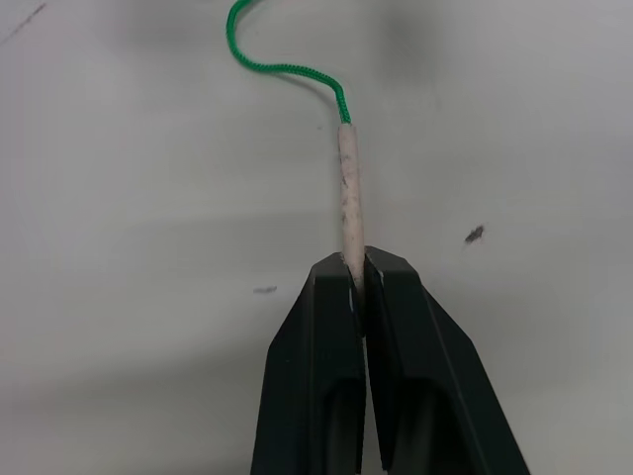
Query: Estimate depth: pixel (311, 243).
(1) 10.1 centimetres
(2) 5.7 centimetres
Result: 1
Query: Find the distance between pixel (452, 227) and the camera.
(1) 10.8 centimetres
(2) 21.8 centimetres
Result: 1
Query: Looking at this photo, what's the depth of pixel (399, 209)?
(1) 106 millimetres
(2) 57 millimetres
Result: 1
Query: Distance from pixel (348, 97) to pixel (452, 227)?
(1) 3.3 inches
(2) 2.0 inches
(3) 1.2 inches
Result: 2
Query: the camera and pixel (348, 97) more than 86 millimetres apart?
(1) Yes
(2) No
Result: 1
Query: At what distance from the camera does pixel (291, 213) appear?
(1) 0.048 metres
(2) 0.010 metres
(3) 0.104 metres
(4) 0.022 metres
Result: 3
